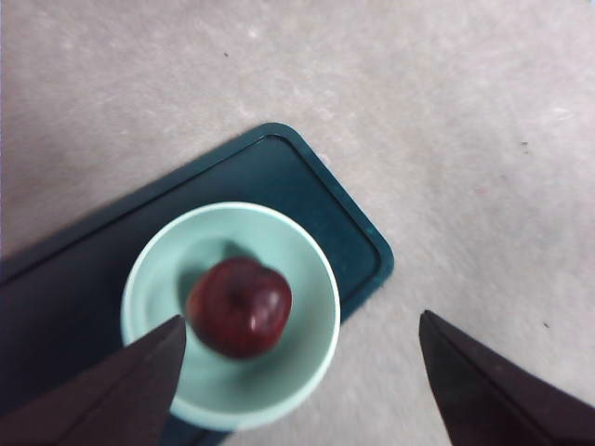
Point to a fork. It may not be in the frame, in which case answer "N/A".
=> N/A
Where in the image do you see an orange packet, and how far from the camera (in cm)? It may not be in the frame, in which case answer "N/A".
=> N/A
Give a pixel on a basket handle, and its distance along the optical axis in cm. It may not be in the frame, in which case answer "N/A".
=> N/A
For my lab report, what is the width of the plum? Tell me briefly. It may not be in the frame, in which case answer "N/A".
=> I'd estimate 6.0cm.
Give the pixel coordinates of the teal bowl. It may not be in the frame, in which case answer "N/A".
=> <310, 348>
